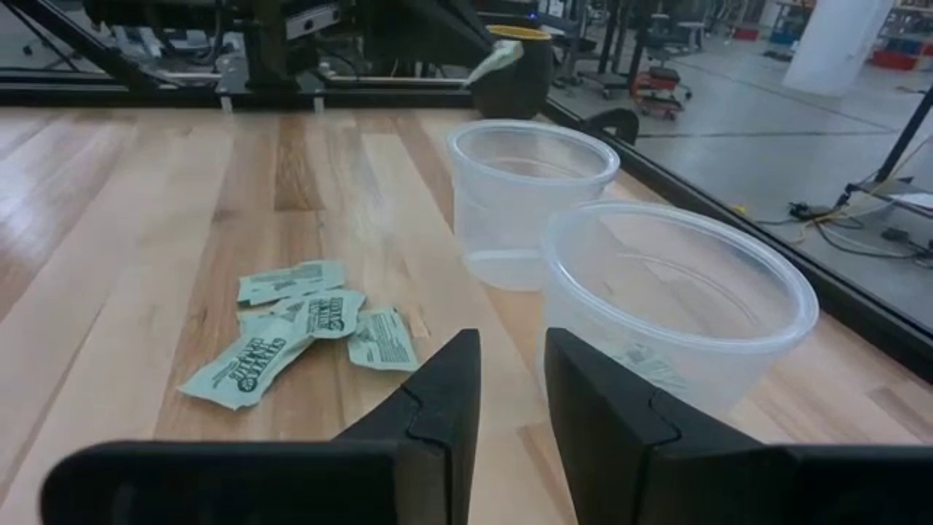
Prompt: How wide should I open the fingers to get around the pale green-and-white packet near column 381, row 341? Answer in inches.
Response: 1.3 inches

